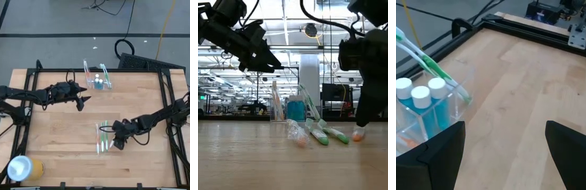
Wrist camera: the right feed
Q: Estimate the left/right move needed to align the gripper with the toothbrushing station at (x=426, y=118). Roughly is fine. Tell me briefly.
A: Probably 9 centimetres left.
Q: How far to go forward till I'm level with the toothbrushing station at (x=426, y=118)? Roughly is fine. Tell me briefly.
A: Something like 10 centimetres.
